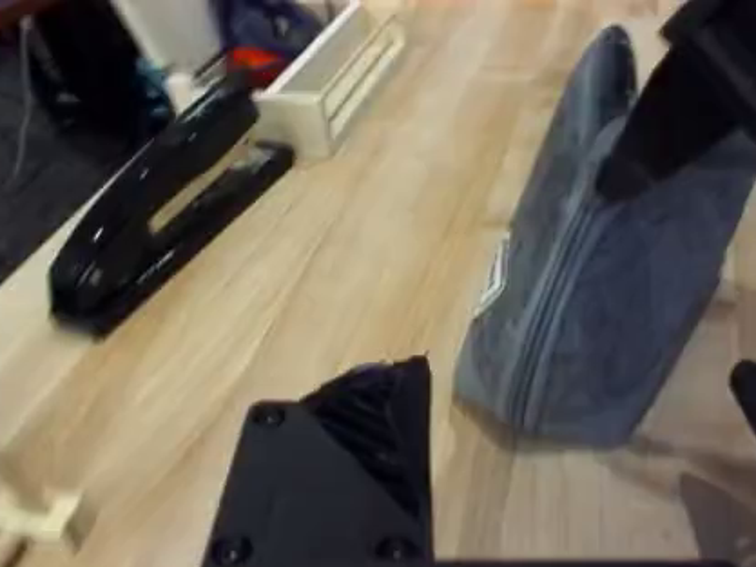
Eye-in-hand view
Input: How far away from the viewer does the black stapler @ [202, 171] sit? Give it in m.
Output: About 0.391 m.
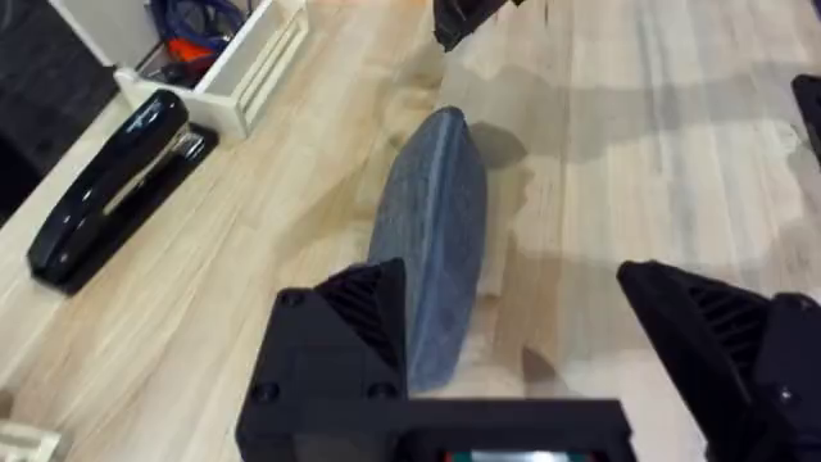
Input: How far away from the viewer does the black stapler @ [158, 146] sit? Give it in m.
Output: About 0.382 m.
